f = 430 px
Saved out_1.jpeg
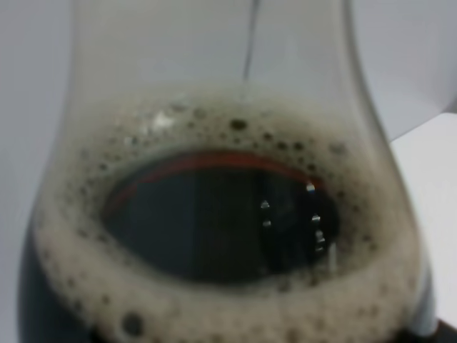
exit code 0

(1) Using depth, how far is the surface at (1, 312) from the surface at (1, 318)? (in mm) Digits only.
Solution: 3
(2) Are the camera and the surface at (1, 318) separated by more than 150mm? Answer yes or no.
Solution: yes
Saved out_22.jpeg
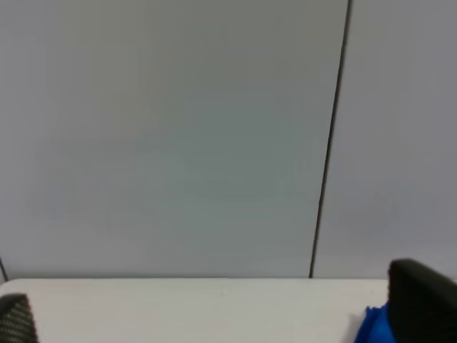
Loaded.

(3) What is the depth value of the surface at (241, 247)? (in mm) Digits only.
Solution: 564
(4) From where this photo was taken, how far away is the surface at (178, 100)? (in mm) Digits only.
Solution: 452
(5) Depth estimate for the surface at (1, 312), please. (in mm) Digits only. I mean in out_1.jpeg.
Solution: 234
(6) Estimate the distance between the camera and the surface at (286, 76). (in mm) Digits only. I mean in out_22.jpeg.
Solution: 443
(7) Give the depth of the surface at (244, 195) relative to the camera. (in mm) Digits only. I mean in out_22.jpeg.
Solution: 521
